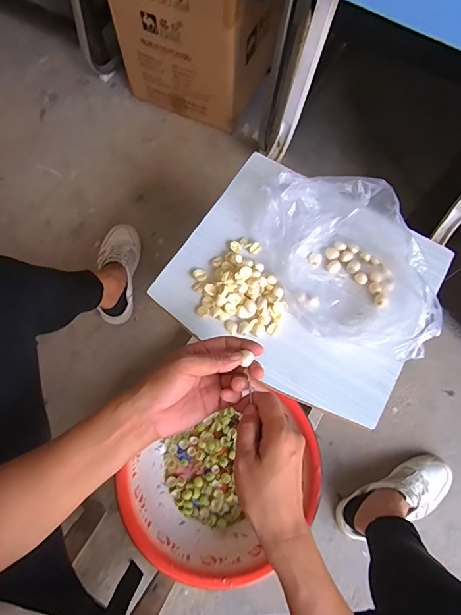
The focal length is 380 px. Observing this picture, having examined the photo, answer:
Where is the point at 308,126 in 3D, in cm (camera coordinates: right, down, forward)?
(21.7, -50.5, 107.1)

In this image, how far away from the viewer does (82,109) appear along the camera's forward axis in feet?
3.58

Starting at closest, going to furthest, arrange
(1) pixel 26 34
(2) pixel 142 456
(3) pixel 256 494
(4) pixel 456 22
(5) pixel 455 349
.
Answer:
(3) pixel 256 494 < (4) pixel 456 22 < (2) pixel 142 456 < (5) pixel 455 349 < (1) pixel 26 34

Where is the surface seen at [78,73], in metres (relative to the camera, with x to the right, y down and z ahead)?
(-0.442, -0.678, 1.115)

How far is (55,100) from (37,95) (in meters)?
0.05

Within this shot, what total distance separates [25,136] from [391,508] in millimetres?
1212

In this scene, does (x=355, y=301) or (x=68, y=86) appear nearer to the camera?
(x=355, y=301)

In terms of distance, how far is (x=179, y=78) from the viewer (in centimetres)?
93.9

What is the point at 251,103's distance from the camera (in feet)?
3.44

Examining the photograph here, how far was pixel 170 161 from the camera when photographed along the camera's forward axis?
39.95 inches

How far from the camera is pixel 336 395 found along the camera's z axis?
47.2 cm

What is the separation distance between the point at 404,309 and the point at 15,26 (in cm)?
141.6

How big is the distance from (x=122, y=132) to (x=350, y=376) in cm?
91.6

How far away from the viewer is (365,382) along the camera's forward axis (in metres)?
0.48

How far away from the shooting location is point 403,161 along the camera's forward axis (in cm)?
88.9

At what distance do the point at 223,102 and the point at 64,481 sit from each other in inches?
36.21

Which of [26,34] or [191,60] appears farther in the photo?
[26,34]

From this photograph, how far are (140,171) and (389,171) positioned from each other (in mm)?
622

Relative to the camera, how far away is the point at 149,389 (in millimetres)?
358

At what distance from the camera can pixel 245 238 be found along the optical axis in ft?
1.77

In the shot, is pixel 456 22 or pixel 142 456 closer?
pixel 456 22

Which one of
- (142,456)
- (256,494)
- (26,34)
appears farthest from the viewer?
(26,34)

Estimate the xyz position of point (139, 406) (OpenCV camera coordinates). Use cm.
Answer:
(-8.5, 9.2, 35.7)
